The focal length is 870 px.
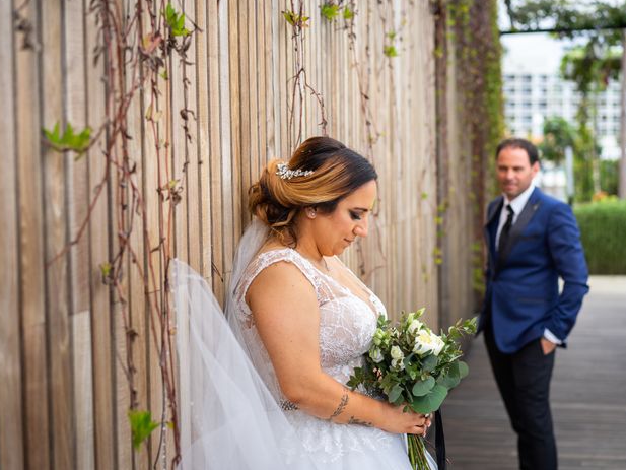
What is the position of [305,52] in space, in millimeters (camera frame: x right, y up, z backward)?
(-25, 652, -3093)

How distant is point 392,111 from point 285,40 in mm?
1847

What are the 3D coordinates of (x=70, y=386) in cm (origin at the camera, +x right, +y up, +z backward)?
(-46, -29, -164)

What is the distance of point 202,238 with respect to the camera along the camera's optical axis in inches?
88.0

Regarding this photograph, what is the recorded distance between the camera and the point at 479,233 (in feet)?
30.3

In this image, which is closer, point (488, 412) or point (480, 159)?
point (488, 412)

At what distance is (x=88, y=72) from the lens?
5.46 ft

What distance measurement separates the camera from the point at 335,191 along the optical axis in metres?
2.31

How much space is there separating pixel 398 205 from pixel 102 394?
3.23 m

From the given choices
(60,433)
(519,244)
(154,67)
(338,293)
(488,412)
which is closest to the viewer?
(60,433)

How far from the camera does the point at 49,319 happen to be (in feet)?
5.14

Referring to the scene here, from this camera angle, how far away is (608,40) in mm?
21806

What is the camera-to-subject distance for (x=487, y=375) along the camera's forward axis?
23.5ft

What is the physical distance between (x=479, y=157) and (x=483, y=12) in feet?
4.75

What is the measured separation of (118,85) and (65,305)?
47 cm

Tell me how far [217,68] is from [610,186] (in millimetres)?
28487

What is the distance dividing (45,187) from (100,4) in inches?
15.4

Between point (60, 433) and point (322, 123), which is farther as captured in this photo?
point (322, 123)

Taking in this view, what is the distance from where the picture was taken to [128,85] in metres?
1.83

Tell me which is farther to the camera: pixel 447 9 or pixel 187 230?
pixel 447 9

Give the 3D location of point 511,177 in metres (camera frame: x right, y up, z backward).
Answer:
(1.00, 0.29, -4.33)

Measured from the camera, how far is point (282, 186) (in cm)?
235

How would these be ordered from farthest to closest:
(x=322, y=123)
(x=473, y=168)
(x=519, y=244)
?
1. (x=473, y=168)
2. (x=519, y=244)
3. (x=322, y=123)
